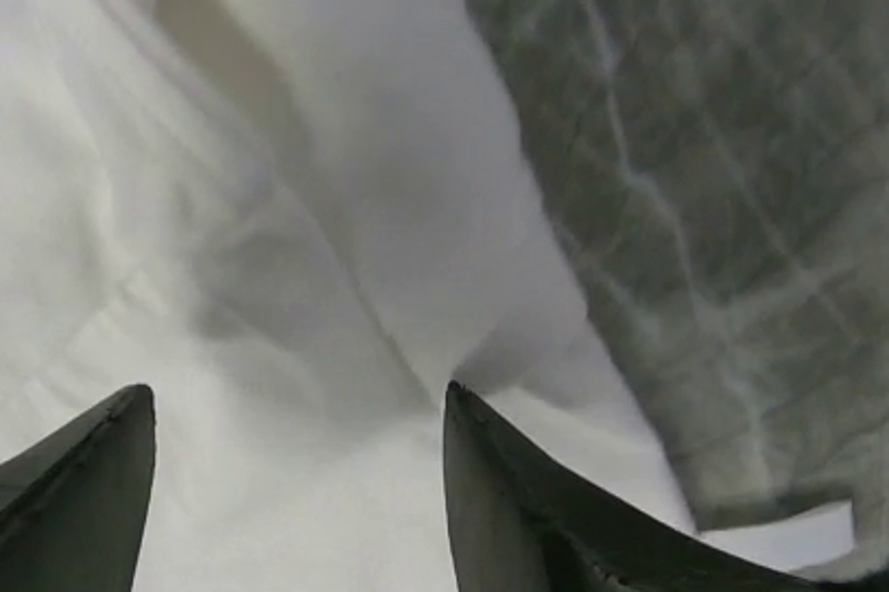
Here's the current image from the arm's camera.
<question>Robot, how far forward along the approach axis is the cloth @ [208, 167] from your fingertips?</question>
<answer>2.8 centimeters</answer>
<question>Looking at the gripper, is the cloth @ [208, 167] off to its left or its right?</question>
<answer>left</answer>
